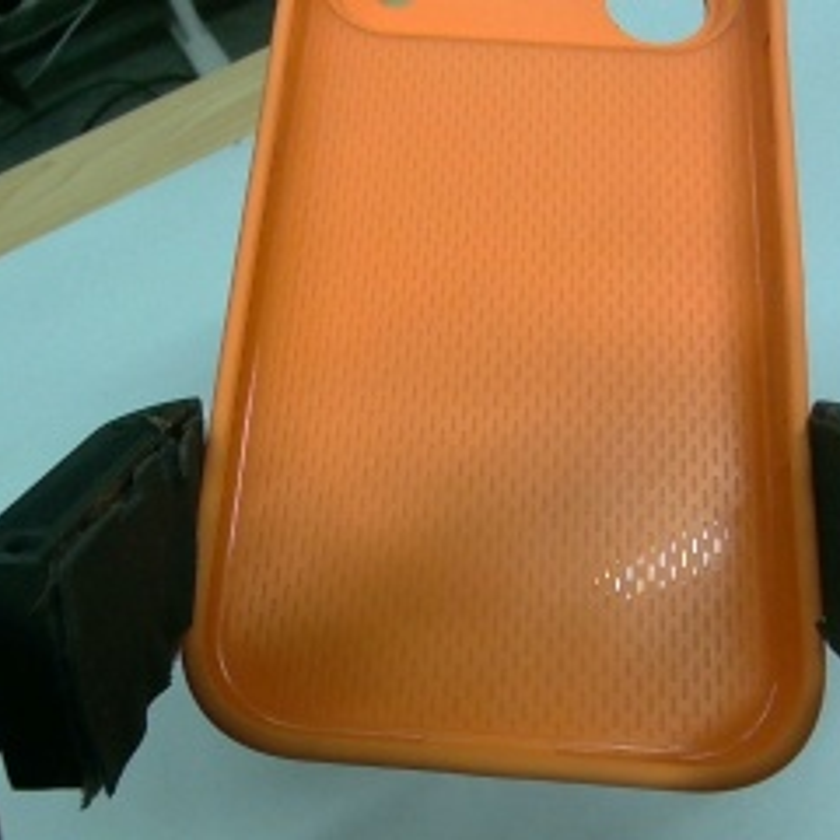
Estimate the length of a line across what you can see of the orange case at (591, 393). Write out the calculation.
True size ≈ 6.7 cm
Opposite edges: (218, 393), (803, 393)
Size in the image = 803 − 218 = 585 px
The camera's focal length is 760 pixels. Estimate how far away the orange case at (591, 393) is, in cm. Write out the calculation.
Distance = focal length × true size / size in the image = 760 × 6.7 / 585 = 8.7 cm
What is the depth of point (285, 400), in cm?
9.3
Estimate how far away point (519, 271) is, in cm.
9.6
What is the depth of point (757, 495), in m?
0.087
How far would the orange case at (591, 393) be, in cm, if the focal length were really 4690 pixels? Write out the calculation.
Distance = focal length × true size / size in the image = 4690 × 6.7 / 585 = 53.7 cm
